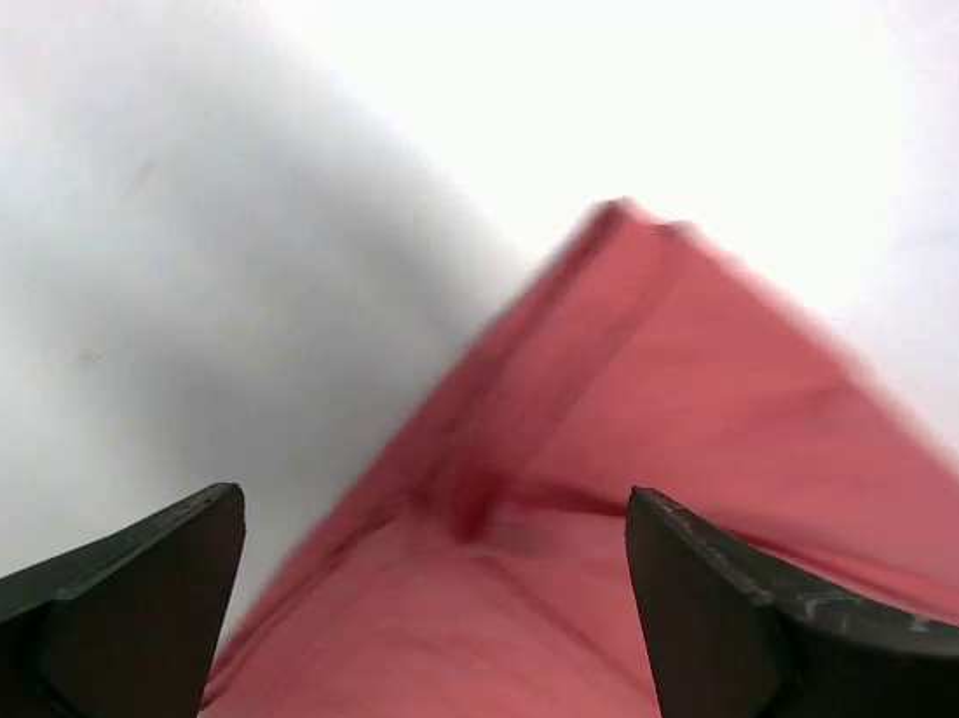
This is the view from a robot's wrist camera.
Along the approach axis only, how far from the fingertips to the shirt located at 583,584? Reply in plain English. Answer: Roughly 0.032 m ahead of the tips.
Give the lateral move that would center the gripper on the shirt located at 583,584. Reply in plain English. Answer: Around 0.052 m to the right.
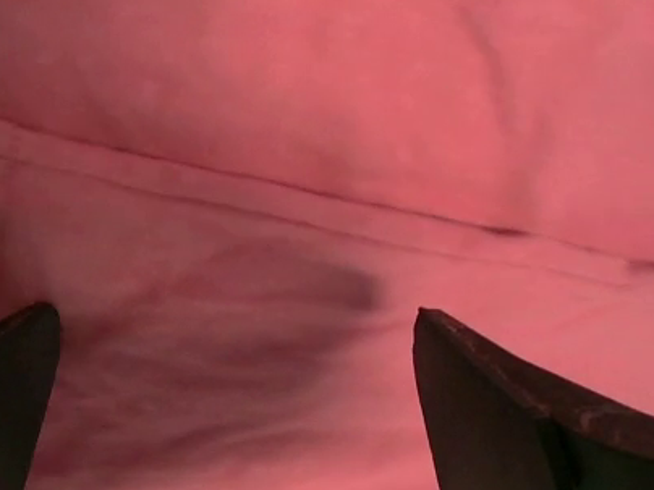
Along the approach axis only, how far from the fingertips to the shirt located at 316,18? Reply in plain English. Answer: Roughly 0.047 m ahead of the tips.
Give the lateral move that would center the gripper on the shirt located at 316,18. Reply in plain English. Answer: Around 0.019 m to the right.
